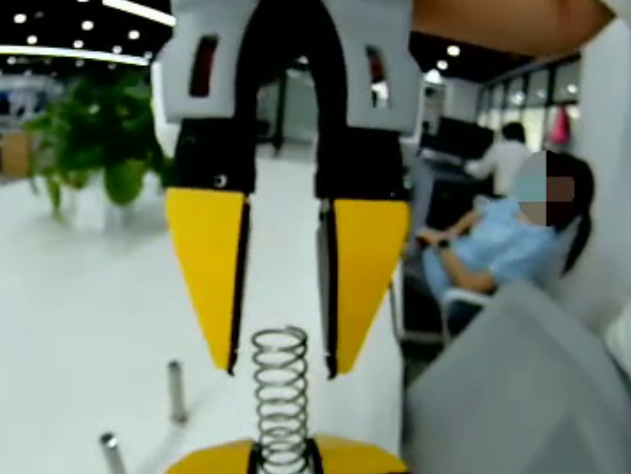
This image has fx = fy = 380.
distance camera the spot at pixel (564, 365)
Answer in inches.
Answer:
8.0in.
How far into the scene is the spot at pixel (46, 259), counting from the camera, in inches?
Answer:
19.4in.
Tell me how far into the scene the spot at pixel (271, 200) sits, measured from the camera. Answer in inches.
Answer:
39.7in.
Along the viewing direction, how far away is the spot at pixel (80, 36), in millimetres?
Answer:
4431mm.
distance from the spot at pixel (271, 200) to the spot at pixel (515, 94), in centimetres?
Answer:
528.1cm.
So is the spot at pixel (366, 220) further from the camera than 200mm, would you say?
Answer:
No.
